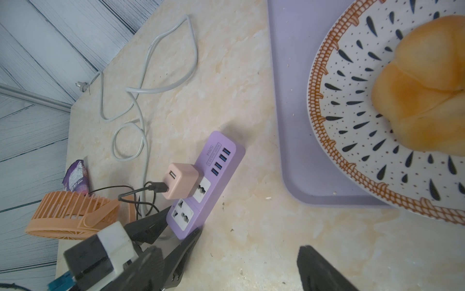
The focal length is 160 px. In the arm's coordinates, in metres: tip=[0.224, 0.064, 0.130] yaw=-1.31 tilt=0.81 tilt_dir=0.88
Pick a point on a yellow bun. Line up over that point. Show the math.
Yellow bun: pixel (419, 93)
Spot straight below the gripper: (284, 212)
Gap right in the picture ≈ 0.115 m
Gap up in the picture ≈ 0.097 m
Picture right, in the arm's axes = (cos(yaw), sin(yaw)) = (cos(-1.31), sin(-1.31)) = (0.258, -0.966)
Picture up, in the arm's axes = (-sin(yaw), cos(yaw)) = (0.966, 0.258)
Move = gap right × picture right + gap up × picture up = 0.115 × (0.258, -0.966) + 0.097 × (0.966, 0.258) = (0.123, -0.086) m
Target = tip + move = (0.224, 0.064) + (0.123, -0.086) = (0.347, -0.022) m
Distance to move = √(0.123² + (-0.086)²) = 0.150 m
Lined up to begin with (within 0.02 m)? 0.150 ≥ 0.02, so no
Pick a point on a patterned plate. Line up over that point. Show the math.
Patterned plate: pixel (417, 181)
Spot straight below the gripper: (284, 212)
Gap right in the picture ≈ 0.112 m
Gap up in the picture ≈ 0.035 m
Picture right, in the arm's axes = (cos(yaw), sin(yaw)) = (cos(-1.31), sin(-1.31)) = (0.258, -0.966)
Picture up, in the arm's axes = (-sin(yaw), cos(yaw)) = (0.966, 0.258)
Move = gap right × picture right + gap up × picture up = 0.112 × (0.258, -0.966) + 0.035 × (0.966, 0.258) = (0.063, -0.099) m
Target = tip + move = (0.224, 0.064) + (0.063, -0.099) = (0.287, -0.035) m
Distance to move = √(0.063² + (-0.099)²) = 0.117 m
Lined up to begin with (within 0.02 m)? 0.117 ≥ 0.02, so no
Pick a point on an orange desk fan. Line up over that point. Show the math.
Orange desk fan: pixel (71, 215)
Spot straight below the gripper: (284, 212)
Gap right in the picture ≈ -0.336 m
Gap up in the picture ≈ -0.021 m
Picture right, in the arm's axes = (cos(yaw), sin(yaw)) = (cos(-1.31), sin(-1.31)) = (0.258, -0.966)
Picture up, in the arm's axes = (-sin(yaw), cos(yaw)) = (0.966, 0.258)
Move = gap right × picture right + gap up × picture up = -0.336 × (0.258, -0.966) + (-0.021) × (0.966, 0.258) = (-0.107, 0.319) m
Target = tip + move = (0.224, 0.064) + (-0.107, 0.319) = (0.117, 0.383) m
Distance to move = √((-0.107)² + 0.319²) = 0.336 m
Lined up to begin with (within 0.02 m)? 0.336 ≥ 0.02, so no
